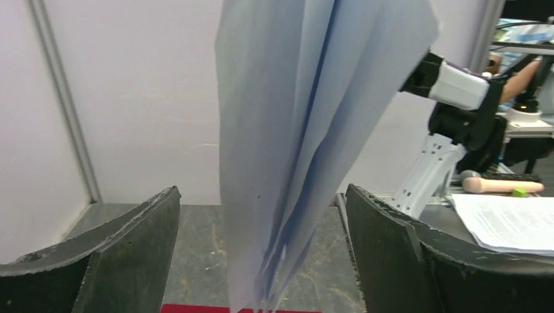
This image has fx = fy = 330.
- Give me the depth of the point at (x=314, y=262). Reply in plain English.
- The distance from the camera to the point at (x=314, y=262) is 749 mm.
- Now find how far the point at (x=210, y=19) is from the point at (x=319, y=244). Reply in plain English.
- The direct distance between the point at (x=319, y=244) and the point at (x=210, y=19) works out to 591 mm.
- Depth to the point at (x=341, y=286), please. Reply in plain English.
- The depth at the point at (x=341, y=286) is 691 mm.
- Next, the distance between the point at (x=331, y=235) and the point at (x=341, y=286). Reply in plain English.
- The vector from the point at (x=331, y=235) to the point at (x=341, y=286) has a length of 156 mm.
- From where this photo was taken, how far away is the point at (x=210, y=19)? Reply in plain English.
- The distance between the lens and the point at (x=210, y=19) is 746 mm.
- Estimate how far from the lens the point at (x=319, y=244) is. Reply in plain English.
- The estimated depth of the point at (x=319, y=244) from the camera is 799 mm.
- Distance of the point at (x=157, y=145) from the lens? Reply in plain English.
- In camera coordinates, the point at (x=157, y=145) has a depth of 896 mm.
